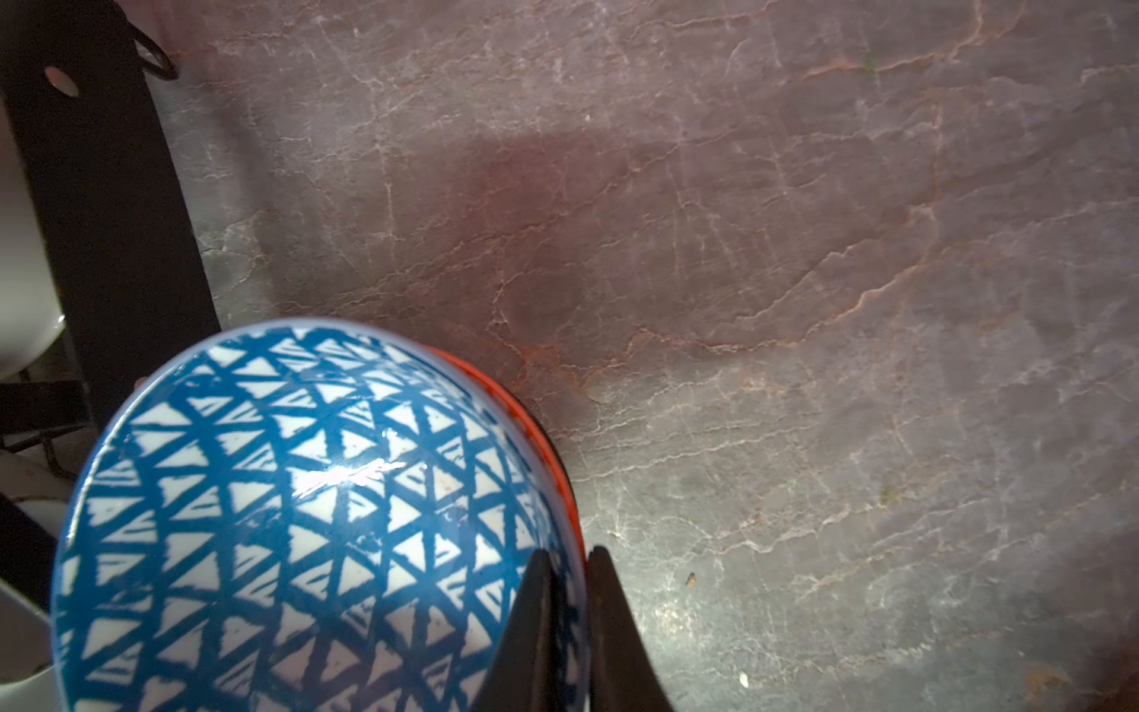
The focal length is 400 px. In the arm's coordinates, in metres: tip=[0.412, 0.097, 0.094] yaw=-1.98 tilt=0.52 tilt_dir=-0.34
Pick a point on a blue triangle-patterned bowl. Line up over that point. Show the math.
Blue triangle-patterned bowl: pixel (295, 524)
Spot straight below the gripper: (566, 479)
Offset right in the picture ≈ -0.078 m
Offset up in the picture ≈ 0.003 m
Picture right, in the arm's axes = (cos(yaw), sin(yaw)) = (cos(-1.98), sin(-1.98)) = (-0.398, -0.917)
Picture up, in the arm's axes = (-sin(yaw), cos(yaw)) = (0.917, -0.398)
Move = offset right * picture right + offset up * picture up = -0.078 * (-0.398, -0.917) + 0.003 * (0.917, -0.398) = (0.034, 0.070) m
Target = tip + move = (0.412, 0.097) + (0.034, 0.070) = (0.446, 0.167) m
Distance to move = sqrt(0.034^2 + 0.070^2) = 0.078 m
Lined up before moving (within 0.02 m)? 0.078 >= 0.02, so no
